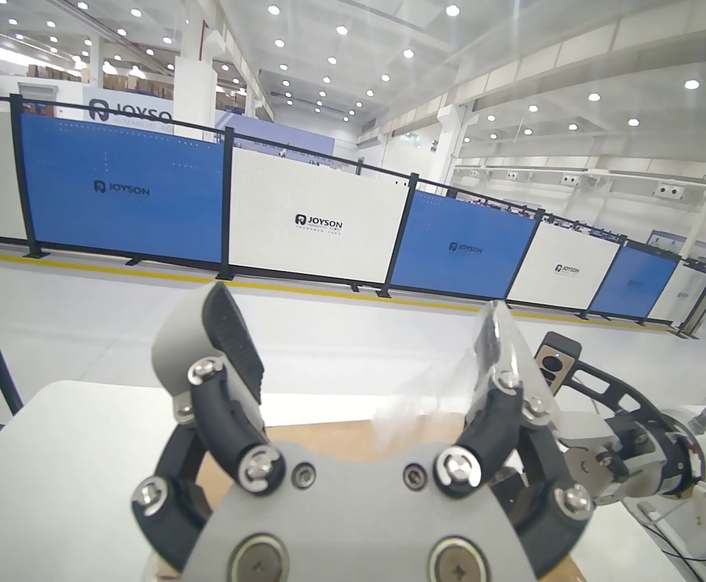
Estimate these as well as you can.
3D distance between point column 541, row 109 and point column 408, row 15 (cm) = 316.8
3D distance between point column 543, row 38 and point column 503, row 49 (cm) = 66.4
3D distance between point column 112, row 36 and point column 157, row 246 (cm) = 532.3
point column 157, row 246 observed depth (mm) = 2100
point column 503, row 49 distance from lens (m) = 4.238
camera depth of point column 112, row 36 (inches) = 159.5
